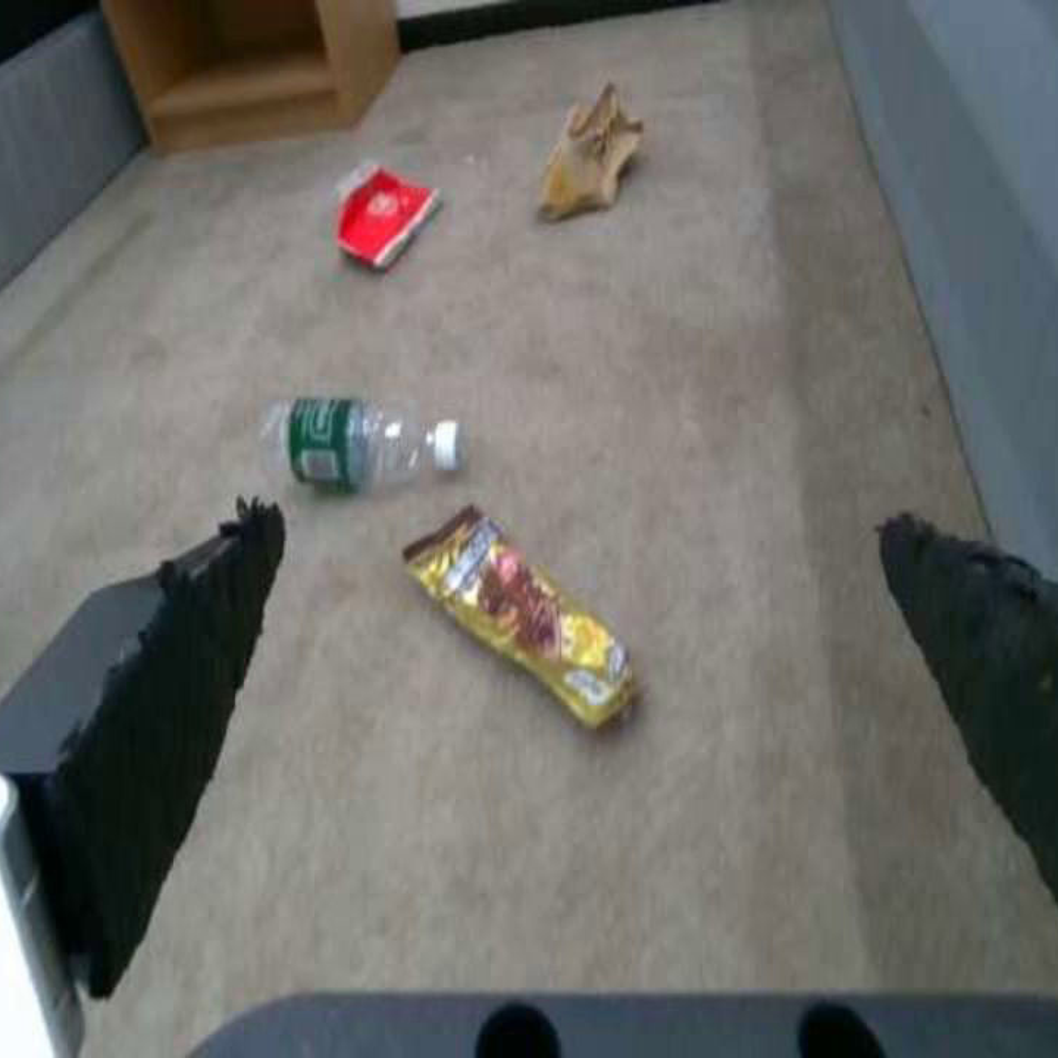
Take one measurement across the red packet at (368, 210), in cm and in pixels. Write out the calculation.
True size ≈ 10.1 cm
Edges: (339, 196), (414, 233)
Size in pixels = √((414 - 339)² + (233 - 196)²) = 84 px
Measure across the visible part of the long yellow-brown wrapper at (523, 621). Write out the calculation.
True size ≈ 6.1 cm
Edges: (496, 650), (556, 586)
Size in pixels = √((556 - 496)² + (650 - 586)²) = 88 px
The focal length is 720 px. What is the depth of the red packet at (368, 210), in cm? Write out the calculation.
Distance from the camera = focal length · true size / size in pixels = 720 · 10.1 / 84 = 86.6 cm
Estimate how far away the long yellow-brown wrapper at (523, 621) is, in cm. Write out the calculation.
Distance from the camera = focal length · true size / size in pixels = 720 · 6.1 / 88 = 49.9 cm
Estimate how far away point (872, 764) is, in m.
0.42
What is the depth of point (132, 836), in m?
0.08
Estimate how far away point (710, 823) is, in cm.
41.6
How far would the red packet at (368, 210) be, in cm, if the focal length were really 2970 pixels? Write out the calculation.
Distance from the camera = focal length · true size / size in pixels = 2970 · 10.1 / 84 = 357.1 cm
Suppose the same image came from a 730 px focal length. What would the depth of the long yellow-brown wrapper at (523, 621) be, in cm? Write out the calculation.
Distance from the camera = focal length · true size / size in pixels = 730 · 6.1 / 88 = 50.6 cm
